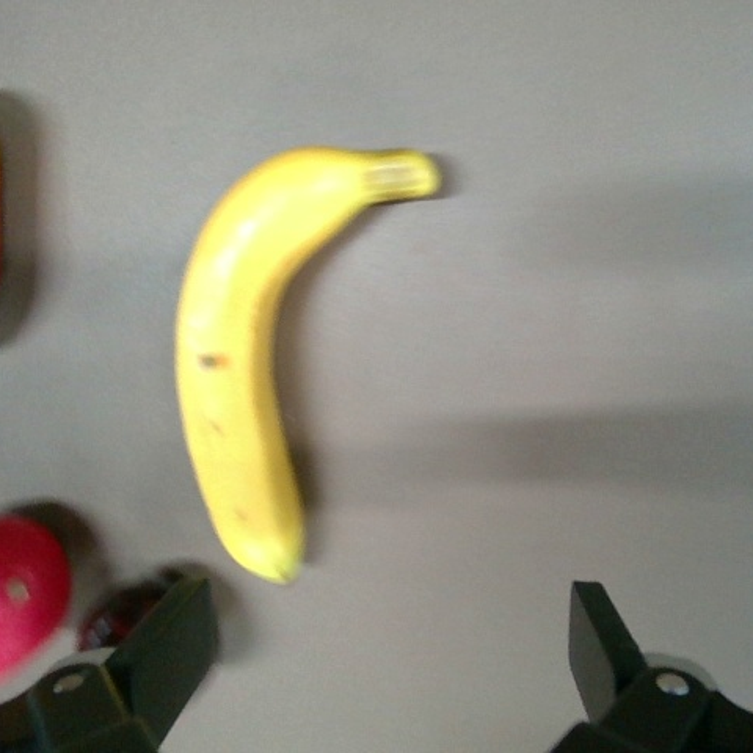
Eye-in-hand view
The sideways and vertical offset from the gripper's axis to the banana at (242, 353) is 6.2 centimetres left and 6.7 centimetres up.
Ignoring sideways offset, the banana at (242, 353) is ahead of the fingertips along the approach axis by 7.7 centimetres.
